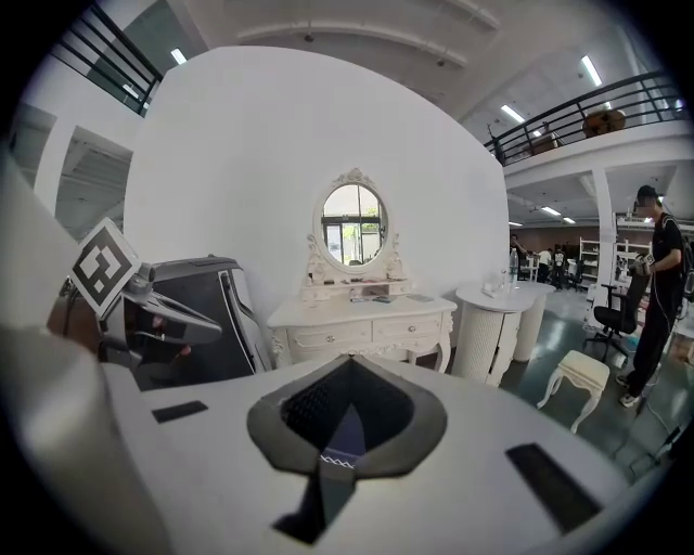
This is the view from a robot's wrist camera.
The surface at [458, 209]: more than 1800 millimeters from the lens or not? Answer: No
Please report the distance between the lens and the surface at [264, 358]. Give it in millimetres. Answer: 840 millimeters
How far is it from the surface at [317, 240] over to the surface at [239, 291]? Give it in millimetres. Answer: 557 millimeters
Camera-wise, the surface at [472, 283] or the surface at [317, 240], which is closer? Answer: The surface at [317, 240]
